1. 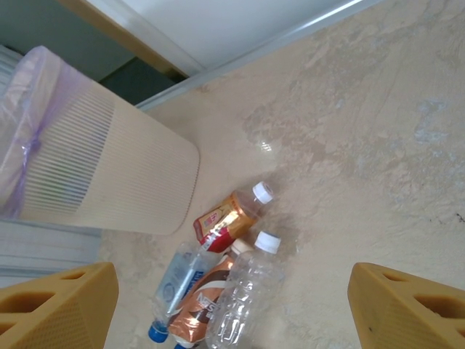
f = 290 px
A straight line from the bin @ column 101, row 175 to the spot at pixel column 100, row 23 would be 43.4 cm long.
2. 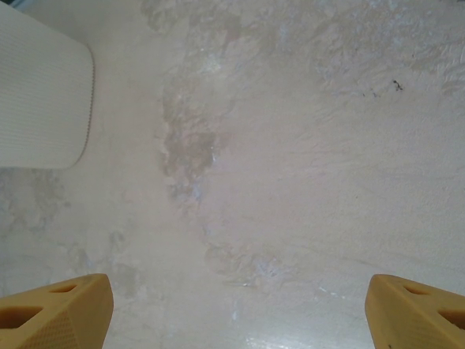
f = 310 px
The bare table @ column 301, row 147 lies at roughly 27.9 cm from the camera.
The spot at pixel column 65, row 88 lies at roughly 43.1 cm from the camera.
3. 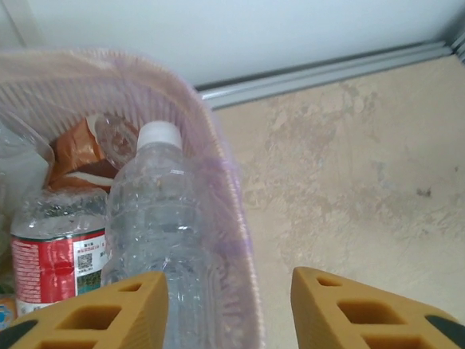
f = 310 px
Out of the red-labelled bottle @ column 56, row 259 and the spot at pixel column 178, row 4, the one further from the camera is the spot at pixel column 178, row 4.
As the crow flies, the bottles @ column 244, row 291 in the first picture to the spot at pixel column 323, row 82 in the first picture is 32.8 cm.
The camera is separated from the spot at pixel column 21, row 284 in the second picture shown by 55.3 cm.
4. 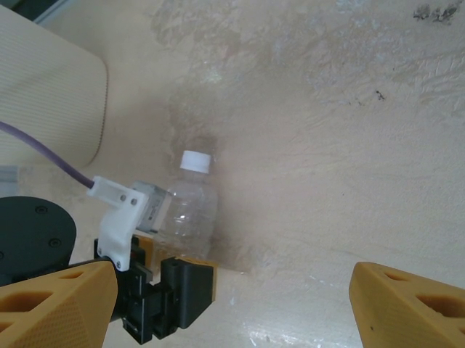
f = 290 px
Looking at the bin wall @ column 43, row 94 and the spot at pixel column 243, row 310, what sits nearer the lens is the spot at pixel column 243, row 310.
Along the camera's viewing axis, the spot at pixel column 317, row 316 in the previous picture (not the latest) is 6.9 cm out.
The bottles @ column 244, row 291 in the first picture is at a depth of 36.1 cm.
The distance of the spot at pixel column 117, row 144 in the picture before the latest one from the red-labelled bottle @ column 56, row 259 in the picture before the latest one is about 9.7 cm.
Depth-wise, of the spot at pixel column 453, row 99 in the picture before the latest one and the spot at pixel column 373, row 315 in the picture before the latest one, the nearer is the spot at pixel column 373, row 315 in the picture before the latest one.
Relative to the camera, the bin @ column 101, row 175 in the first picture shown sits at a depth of 41.0 cm.
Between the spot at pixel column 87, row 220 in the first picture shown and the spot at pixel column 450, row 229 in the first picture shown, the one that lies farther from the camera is the spot at pixel column 87, row 220 in the first picture shown.
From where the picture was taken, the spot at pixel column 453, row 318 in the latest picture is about 6.0 cm away.
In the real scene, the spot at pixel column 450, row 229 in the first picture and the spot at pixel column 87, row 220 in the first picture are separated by 46.0 cm, point to point.
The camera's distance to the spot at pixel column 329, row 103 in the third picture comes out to 61.7 cm.
